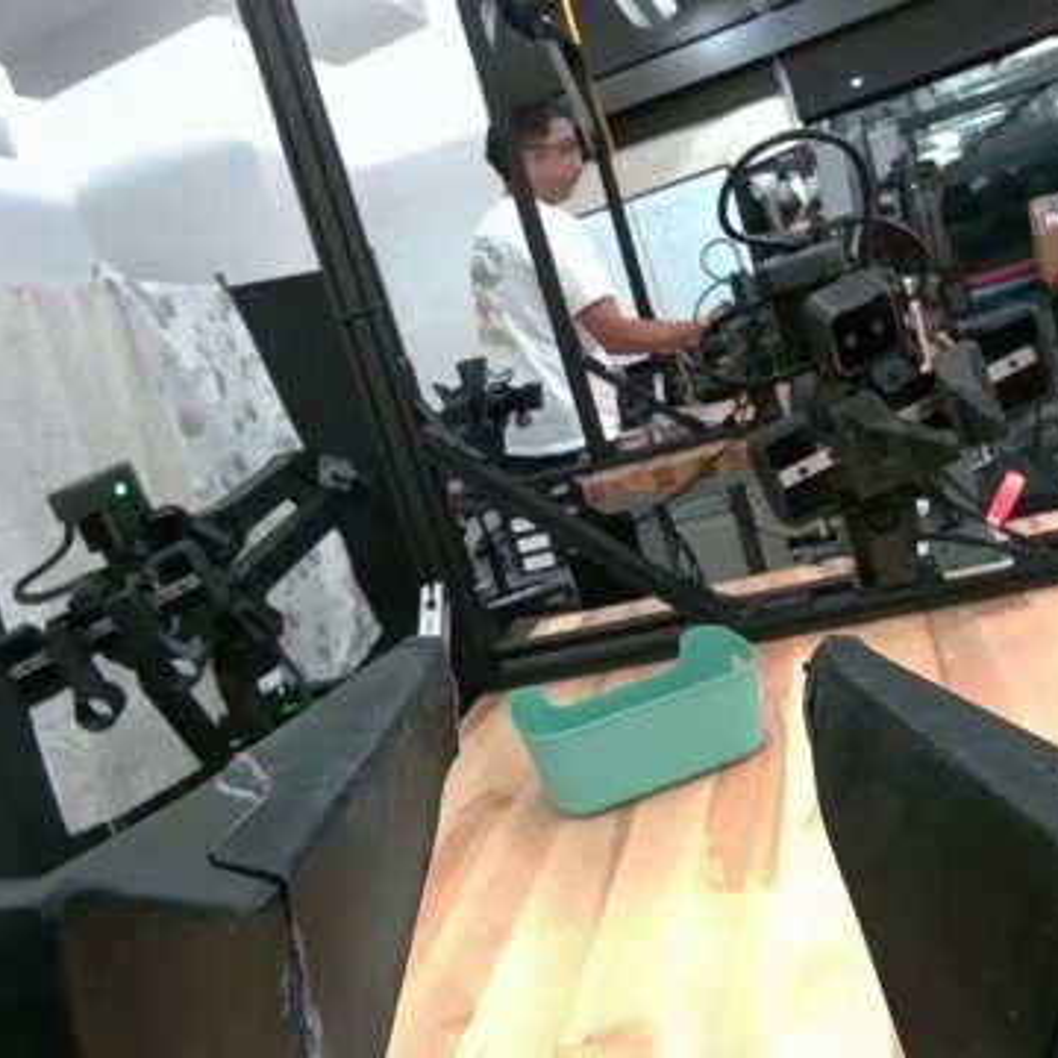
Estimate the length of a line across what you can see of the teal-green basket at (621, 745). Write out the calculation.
Actual size ≈ 14.1 cm
Edge pixels: (536, 760), (760, 678)
Apparent size = √((760 - 536)² + (760 - 678)²) = 239 px
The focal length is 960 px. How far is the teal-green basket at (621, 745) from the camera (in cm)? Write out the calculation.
Depth = focal length × actual size / apparent size = 960 × 14.1 / 239 = 56.6 cm
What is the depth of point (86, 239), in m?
3.693
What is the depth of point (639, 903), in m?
0.468
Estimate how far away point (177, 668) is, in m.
0.824
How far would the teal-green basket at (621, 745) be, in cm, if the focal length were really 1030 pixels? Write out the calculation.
Depth = focal length × actual size / apparent size = 1030 × 14.1 / 239 = 60.8 cm
